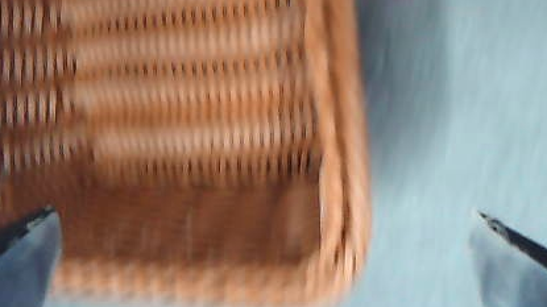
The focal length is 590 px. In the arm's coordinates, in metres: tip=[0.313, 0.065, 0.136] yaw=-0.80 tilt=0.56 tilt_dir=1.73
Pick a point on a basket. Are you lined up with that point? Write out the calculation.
Basket: at (139, 3)
Spot straight below the gripper: (370, 178)
Error right in the picture ≈ -0.127 m
Error up in the picture ≈ 0.066 m
Picture right, in the arm's axes = (cos(yaw), sin(yaw)) = (cos(-0.80), sin(-0.80)) = (0.697, -0.717)
Picture up, in the arm's axes = (-sin(yaw), cos(yaw)) = (0.717, 0.697)
Move = error right × picture right + error up × picture up = -0.127 × (0.697, -0.717) + 0.066 × (0.717, 0.697) = (-0.041, 0.137) m
Goal = tip + move = (0.313, 0.065) + (-0.041, 0.137) = (0.272, 0.202) m
Length of the move = √((-0.041)² + 0.137²) = 0.143 m
Lined up (within 0.02 m)? 0.143 ≥ 0.02, so no
